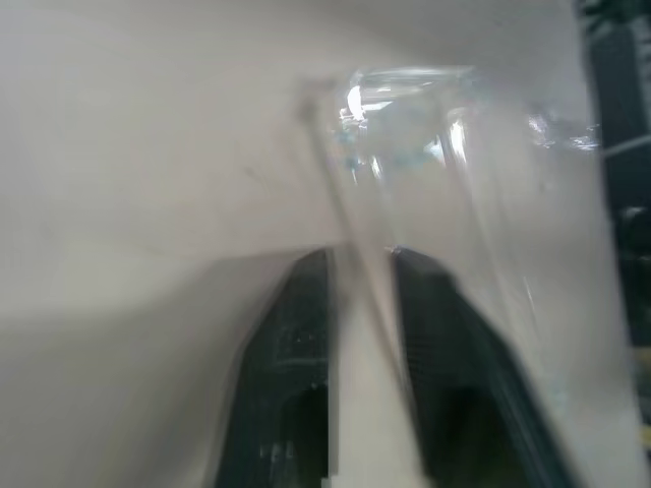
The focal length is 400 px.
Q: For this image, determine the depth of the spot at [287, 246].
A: 0.101 metres
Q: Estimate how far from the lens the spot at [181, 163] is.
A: 0.085 metres
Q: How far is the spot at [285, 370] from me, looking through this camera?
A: 0.062 metres
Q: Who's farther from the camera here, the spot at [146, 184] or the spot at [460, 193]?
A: the spot at [460, 193]
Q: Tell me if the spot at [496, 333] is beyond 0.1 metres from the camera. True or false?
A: false
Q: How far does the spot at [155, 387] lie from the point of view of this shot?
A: 0.076 metres
